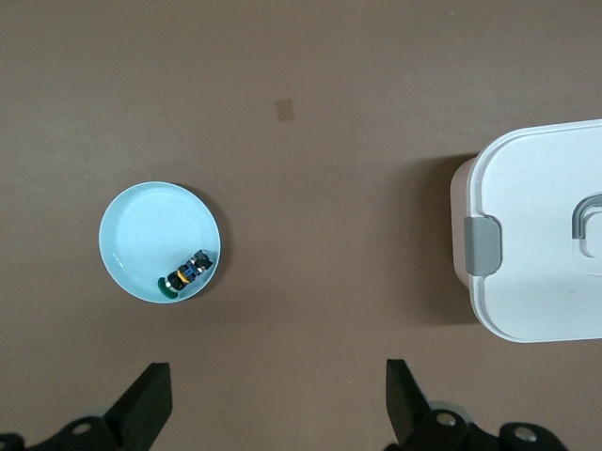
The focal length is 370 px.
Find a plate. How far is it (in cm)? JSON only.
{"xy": [155, 225], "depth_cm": 55.7}
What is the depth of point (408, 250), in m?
0.548
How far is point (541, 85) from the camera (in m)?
0.509
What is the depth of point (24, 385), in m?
0.606
